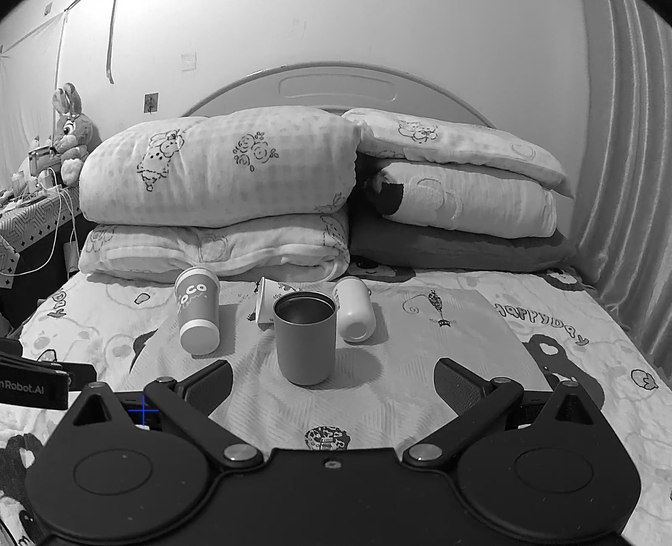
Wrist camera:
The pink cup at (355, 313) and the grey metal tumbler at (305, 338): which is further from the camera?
the pink cup

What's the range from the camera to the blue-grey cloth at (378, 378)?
approx. 15.5 inches

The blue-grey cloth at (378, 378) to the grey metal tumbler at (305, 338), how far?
approx. 4.8 inches

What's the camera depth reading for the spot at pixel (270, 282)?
approx. 18.2 inches

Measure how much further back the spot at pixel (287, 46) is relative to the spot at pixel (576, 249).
approx. 6.8 inches

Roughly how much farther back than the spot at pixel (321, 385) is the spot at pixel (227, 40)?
approx. 17.3 inches

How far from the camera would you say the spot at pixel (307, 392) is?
approx. 14.5 inches

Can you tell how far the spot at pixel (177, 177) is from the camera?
approx. 19.8 inches

